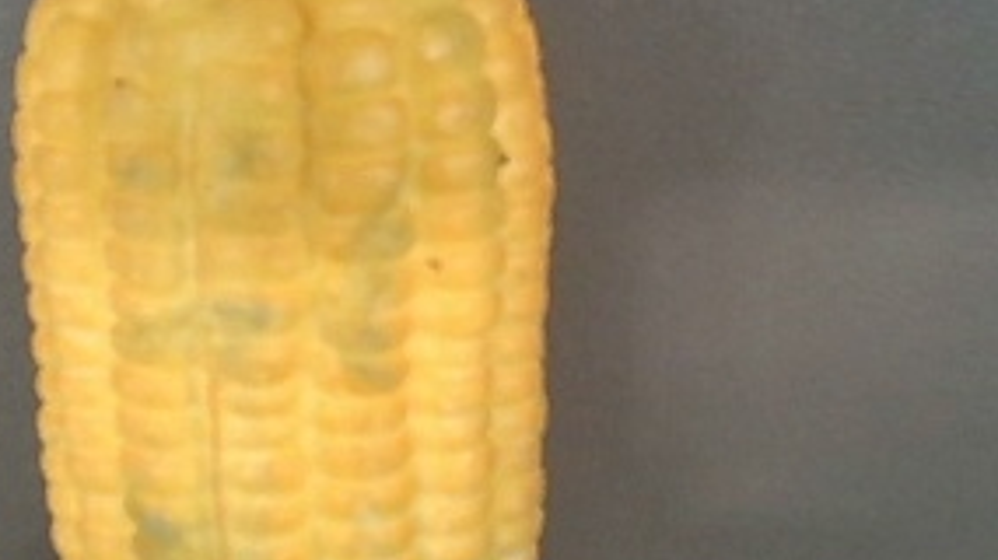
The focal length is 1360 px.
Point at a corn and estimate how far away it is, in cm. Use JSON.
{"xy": [281, 138], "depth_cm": 11.0}
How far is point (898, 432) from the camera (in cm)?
16.3
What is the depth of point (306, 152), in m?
0.11
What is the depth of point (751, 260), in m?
0.16
